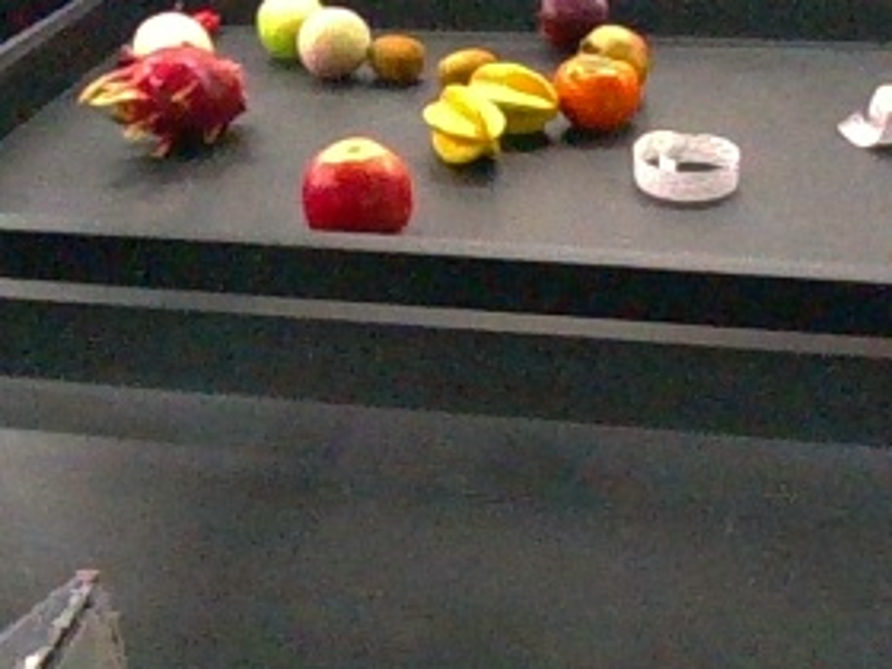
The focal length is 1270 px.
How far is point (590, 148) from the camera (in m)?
1.247
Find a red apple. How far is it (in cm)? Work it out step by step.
Position in the image: (355, 183)
Opposite edges: (304, 184), (412, 184)
Size in the image = 412 - 304 = 108 px
Real size: about 9.1 cm
Distance from the camera = focal length * real size / size in the image = 1270 * 9.1 / 108 = 107.0 cm
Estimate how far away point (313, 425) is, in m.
0.856
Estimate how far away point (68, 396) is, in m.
0.893
